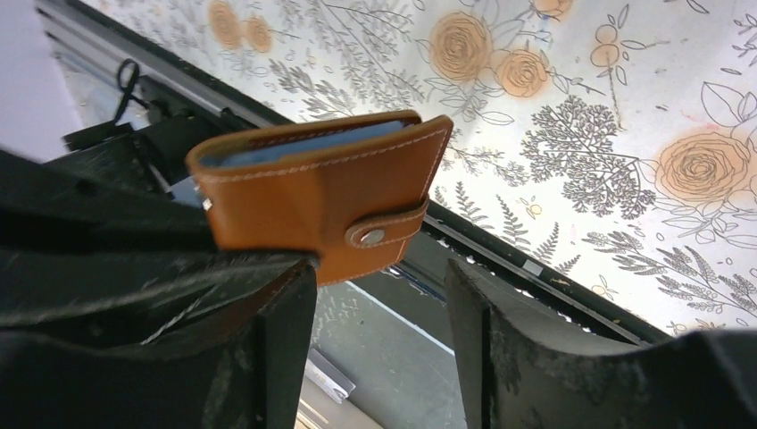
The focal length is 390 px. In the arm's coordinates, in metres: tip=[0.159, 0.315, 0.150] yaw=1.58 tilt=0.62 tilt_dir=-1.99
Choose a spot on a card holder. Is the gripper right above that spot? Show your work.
Card holder: at (313, 187)
Where the gripper would land: (406, 239)
Gap right in the picture ~ -0.012 m
Gap up in the picture ~ 0.040 m
Picture right, in the arm's axes = (cos(yaw), sin(yaw)) = (cos(1.58), sin(1.58)) = (-0.009, 1.000)
Picture up, in the arm's axes = (-sin(yaw), cos(yaw)) = (-1.000, -0.009)
Move = gap right * picture right + gap up * picture up = -0.012 * (-0.009, 1.000) + 0.040 * (-1.000, -0.009) = (-0.040, -0.012) m
New position = tip + move = (0.159, 0.315) + (-0.040, -0.012) = (0.119, 0.303) m
Distance to move = sqrt((-0.040)**2 + (-0.012)**2) = 0.042 m
Lined up (within 0.02 m)? 0.042 >= 0.02, so no
